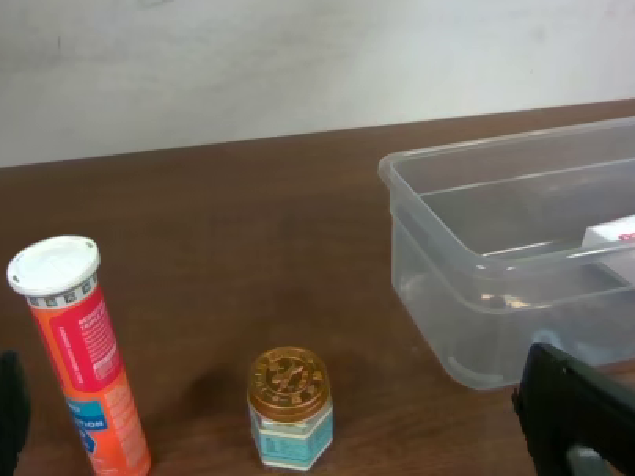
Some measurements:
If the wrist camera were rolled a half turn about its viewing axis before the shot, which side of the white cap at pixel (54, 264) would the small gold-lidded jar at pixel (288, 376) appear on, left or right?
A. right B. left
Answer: B.
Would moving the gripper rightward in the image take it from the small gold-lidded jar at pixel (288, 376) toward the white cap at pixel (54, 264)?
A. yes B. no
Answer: B.
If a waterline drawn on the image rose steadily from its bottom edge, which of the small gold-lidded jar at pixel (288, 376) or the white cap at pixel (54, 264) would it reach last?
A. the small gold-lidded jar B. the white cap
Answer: B.
